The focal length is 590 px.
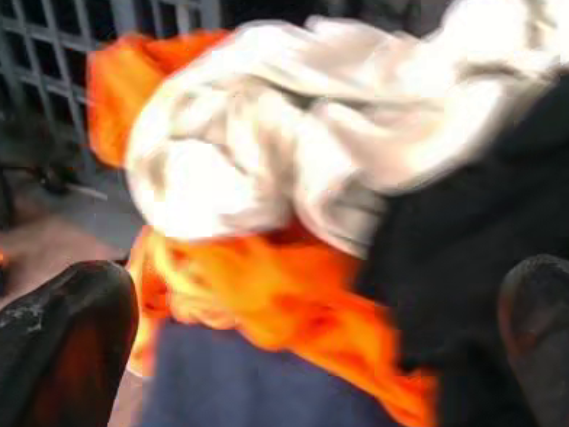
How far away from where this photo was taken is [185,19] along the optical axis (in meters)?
1.109

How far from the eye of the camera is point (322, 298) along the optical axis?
24.4cm

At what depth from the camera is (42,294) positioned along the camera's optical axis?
0.079 meters

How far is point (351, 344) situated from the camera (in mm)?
242

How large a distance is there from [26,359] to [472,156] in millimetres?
195

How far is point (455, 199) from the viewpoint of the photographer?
223 mm

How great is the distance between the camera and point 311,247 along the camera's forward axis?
0.817 ft

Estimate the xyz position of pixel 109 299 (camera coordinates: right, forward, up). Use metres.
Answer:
(-0.026, 0.087, -0.013)

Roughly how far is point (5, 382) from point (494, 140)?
202 millimetres

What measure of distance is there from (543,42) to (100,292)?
245mm

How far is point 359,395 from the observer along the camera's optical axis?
24.7 centimetres

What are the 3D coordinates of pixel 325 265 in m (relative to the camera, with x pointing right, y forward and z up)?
(0.017, 0.247, -0.022)

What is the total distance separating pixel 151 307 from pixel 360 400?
13.1 centimetres

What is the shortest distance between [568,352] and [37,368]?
69 mm

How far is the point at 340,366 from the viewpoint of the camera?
0.245 meters

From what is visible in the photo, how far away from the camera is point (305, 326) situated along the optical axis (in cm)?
25.0

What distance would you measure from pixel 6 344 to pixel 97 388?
18 mm

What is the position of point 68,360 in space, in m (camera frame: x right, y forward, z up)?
(-0.027, 0.073, -0.018)
